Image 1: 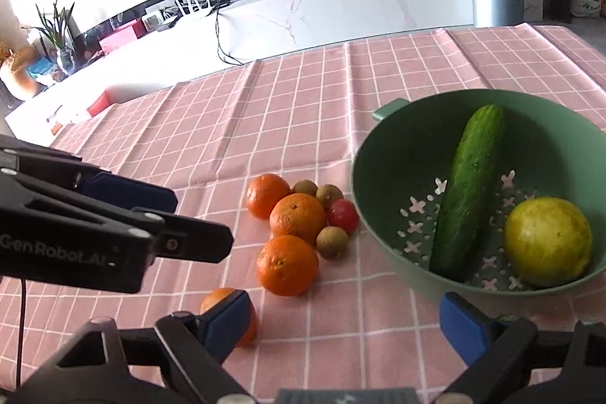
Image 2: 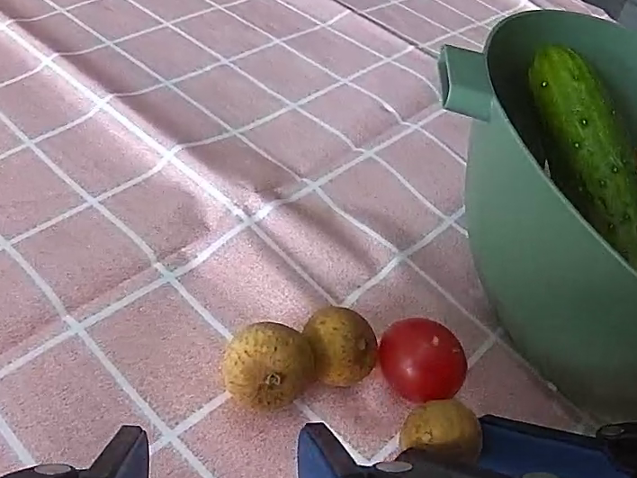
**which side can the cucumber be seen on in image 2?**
right

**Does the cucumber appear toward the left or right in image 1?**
right

